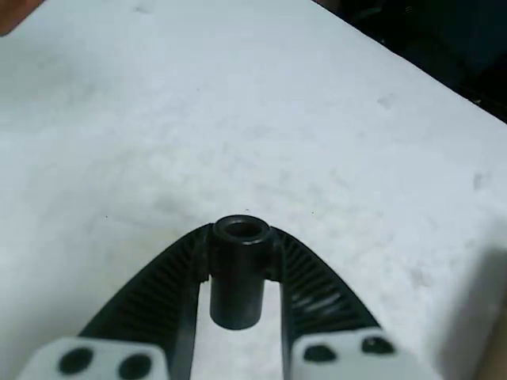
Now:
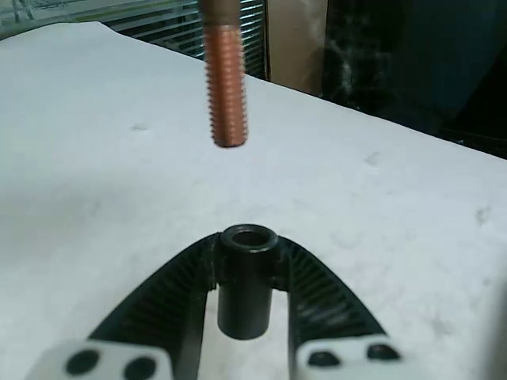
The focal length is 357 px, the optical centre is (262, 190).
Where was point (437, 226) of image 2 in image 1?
[436, 182]
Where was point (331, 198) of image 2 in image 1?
[336, 134]
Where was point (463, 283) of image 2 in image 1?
[449, 242]
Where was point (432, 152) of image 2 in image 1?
[446, 106]
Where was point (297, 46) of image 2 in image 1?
out of view
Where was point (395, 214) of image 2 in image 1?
[397, 163]
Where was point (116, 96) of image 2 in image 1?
out of view
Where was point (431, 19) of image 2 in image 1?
out of view
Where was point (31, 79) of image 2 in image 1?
out of view
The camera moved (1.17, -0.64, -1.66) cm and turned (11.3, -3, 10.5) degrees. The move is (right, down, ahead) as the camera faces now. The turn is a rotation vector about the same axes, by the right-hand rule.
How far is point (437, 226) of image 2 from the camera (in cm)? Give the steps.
In image 1: (436, 182)
Lens distortion: small
Corrected for the turn = (436, 182) rotated by (-11.3, 3, -10.5) degrees = (463, 219)
Disparity in x = 463 - 437 = 26 px
Pixels from centre = 463 - 262 = 201 px
Depth = (focal length * move right - pixels from centre * move ahead) / disparity = (357 * 1.17 - 201 * (-1.66)) / 26 = (417.69 - (-333.66)) / 26 = 751.35 / 26 = 28.9 cm
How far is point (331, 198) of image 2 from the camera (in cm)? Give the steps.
In image 1: (336, 134)
Lens distortion: small
Corrected for the turn = (336, 134) rotated by (-11.3, 3, -10.5) degrees = (349, 190)
Disparity in x = 349 - 331 = 18 px
Pixels from centre = 349 - 262 = 87 px
Depth = (focal length * move right - pixels from centre * move ahead) / disparity = (357 * 1.17 - 87 * (-1.66)) / 18 = (417.69 - (-144.42)) / 18 = 562.11 / 18 = 31.2 cm
